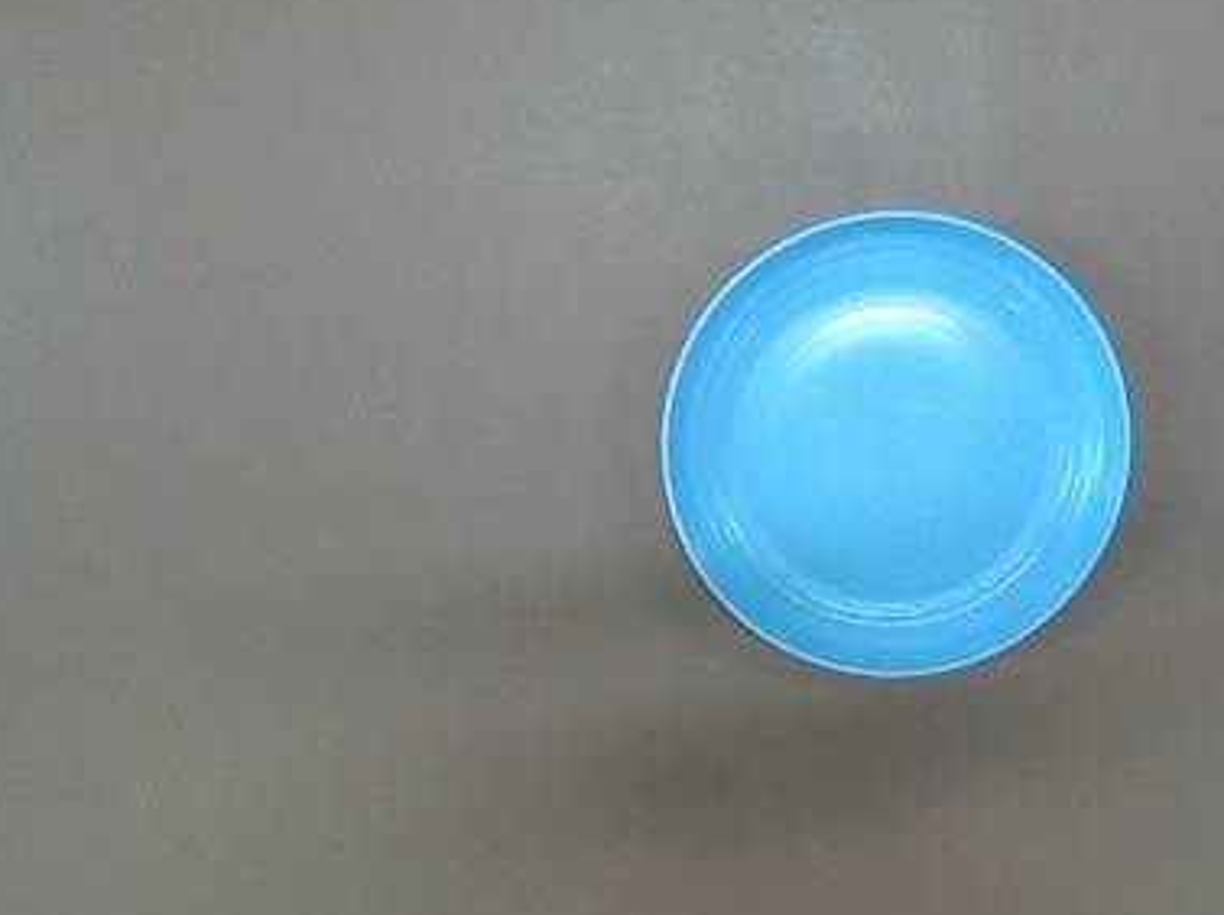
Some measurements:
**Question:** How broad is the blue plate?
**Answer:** 19.5 cm.

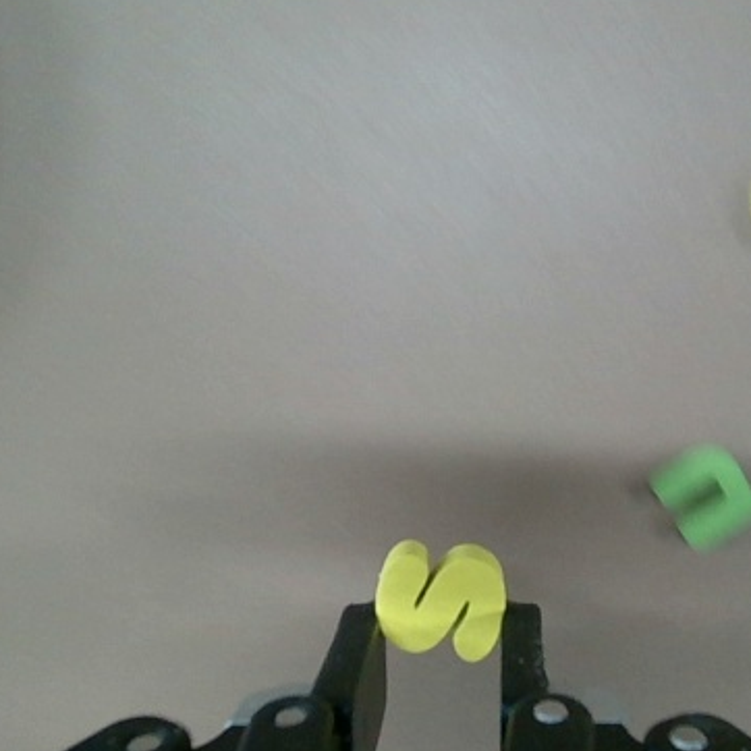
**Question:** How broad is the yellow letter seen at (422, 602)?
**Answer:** 2.4 cm.

